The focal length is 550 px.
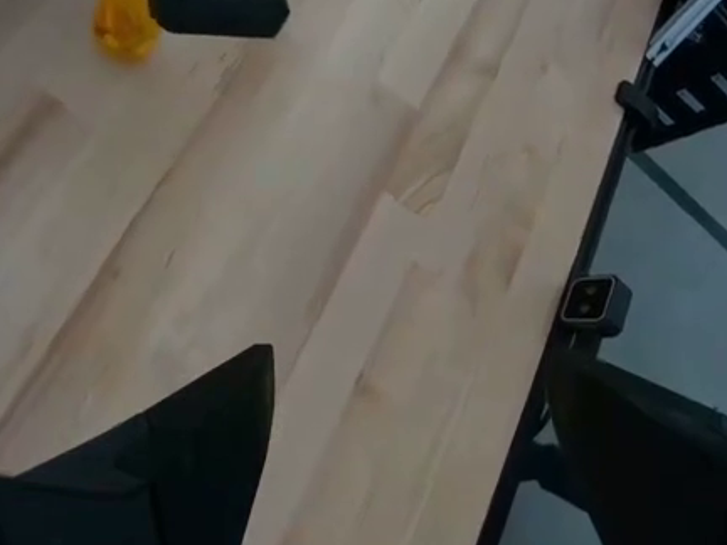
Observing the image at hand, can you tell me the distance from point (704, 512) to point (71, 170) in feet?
1.171

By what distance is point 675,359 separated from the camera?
1790 mm

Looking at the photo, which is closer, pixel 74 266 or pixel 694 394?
pixel 74 266

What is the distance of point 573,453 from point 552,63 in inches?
20.28

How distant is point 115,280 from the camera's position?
33.3 cm

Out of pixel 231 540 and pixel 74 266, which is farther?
pixel 74 266

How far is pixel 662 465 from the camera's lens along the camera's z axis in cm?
7.0

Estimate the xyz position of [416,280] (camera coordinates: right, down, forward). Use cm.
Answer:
(4.1, 0.6, 42.8)

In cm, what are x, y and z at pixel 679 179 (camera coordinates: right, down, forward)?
(112.5, -33.3, 192.7)

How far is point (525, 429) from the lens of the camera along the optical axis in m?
0.456

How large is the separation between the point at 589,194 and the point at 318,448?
35.2 centimetres

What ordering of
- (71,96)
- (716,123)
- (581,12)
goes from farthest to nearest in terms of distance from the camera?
(716,123) → (581,12) → (71,96)

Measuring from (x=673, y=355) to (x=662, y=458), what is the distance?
1.999 m

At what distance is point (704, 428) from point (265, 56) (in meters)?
0.389

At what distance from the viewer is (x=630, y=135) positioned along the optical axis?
1.848 feet

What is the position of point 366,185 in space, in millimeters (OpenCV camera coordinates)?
(2, -66, 419)

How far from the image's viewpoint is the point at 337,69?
421 mm

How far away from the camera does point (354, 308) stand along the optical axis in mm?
401

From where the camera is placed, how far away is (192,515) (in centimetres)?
6.8

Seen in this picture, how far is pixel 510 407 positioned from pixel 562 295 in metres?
0.117

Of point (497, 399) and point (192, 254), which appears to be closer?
point (192, 254)

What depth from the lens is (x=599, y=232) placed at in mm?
522

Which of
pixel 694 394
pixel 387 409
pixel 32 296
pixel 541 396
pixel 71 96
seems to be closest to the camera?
pixel 32 296
